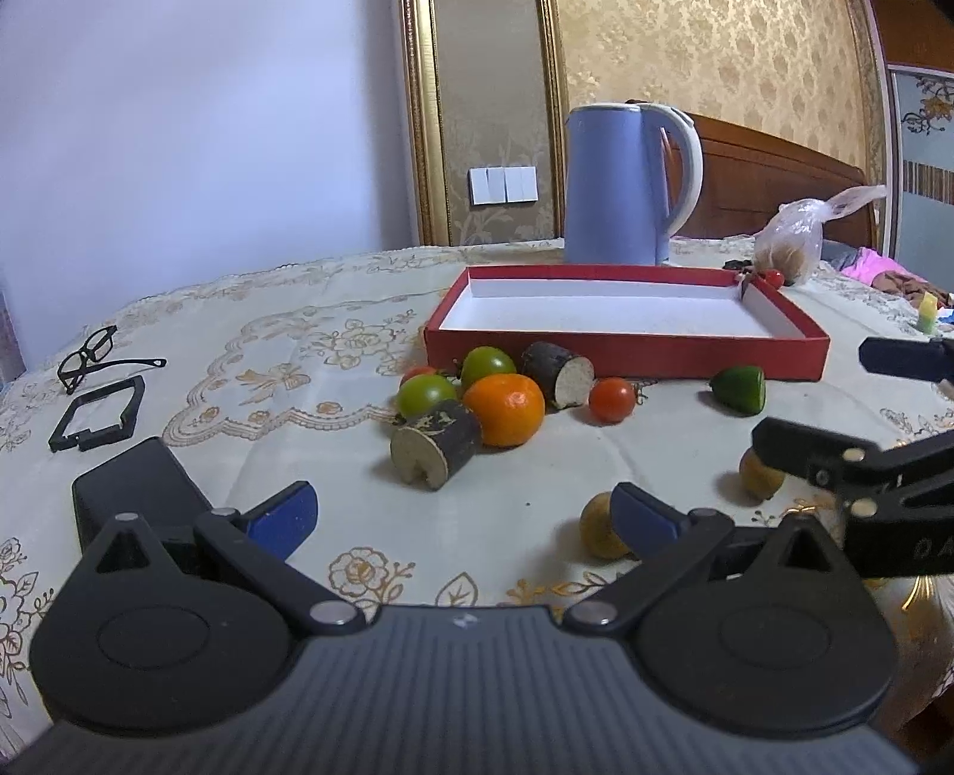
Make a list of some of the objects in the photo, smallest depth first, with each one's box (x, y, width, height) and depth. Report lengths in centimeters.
brown round fruit: [580, 492, 50, 68], 15.9 cm
brown round fruit: [739, 448, 46, 52], 17.2 cm
dark brown yam piece: [390, 399, 91, 92], 19.9 cm
orange tangerine: [463, 373, 82, 74], 22.9 cm
green tomato: [397, 374, 60, 45], 24.6 cm
red cherry tomato: [588, 377, 49, 46], 24.7 cm
dark brown yam piece: [522, 342, 72, 68], 26.0 cm
green tomato: [460, 346, 56, 45], 27.3 cm
red white box lid: [424, 265, 405, 115], 38.3 cm
clear plastic bag: [754, 185, 133, 99], 46.1 cm
blue electric kettle: [565, 103, 138, 162], 51.0 cm

